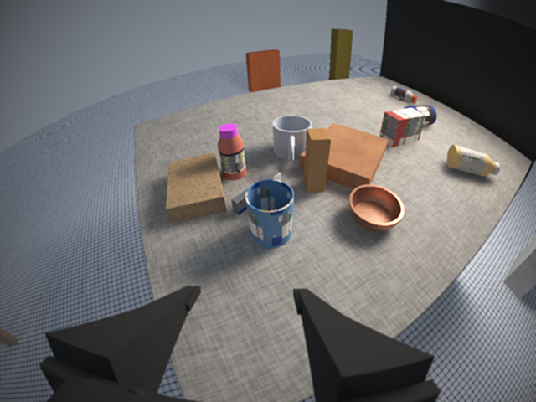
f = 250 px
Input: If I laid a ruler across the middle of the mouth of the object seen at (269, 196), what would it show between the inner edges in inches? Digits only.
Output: 2.1
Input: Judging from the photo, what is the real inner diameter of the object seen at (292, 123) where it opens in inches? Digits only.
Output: 2.7
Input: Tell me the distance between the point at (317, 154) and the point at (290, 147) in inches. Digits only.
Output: 3.0
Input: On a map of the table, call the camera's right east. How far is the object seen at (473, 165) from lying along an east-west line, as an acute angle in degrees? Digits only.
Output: 17
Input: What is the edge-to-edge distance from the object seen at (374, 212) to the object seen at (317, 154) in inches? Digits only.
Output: 1.8
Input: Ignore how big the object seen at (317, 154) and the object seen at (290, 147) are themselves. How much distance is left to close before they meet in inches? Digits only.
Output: 1.1
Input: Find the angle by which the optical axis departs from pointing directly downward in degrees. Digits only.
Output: 47
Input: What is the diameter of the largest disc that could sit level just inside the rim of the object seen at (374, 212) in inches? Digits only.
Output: 3.1
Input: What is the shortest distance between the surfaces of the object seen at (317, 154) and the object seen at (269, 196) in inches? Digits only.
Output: 2.7
